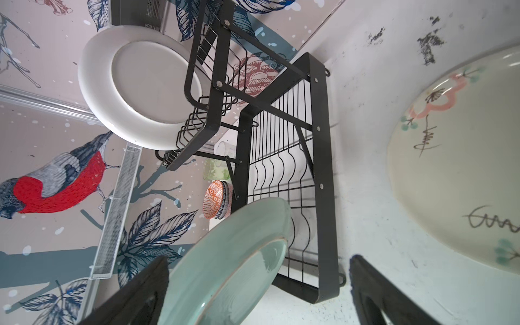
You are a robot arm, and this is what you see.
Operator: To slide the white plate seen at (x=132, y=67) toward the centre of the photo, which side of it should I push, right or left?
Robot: Left.
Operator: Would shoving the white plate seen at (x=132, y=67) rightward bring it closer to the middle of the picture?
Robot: Yes.
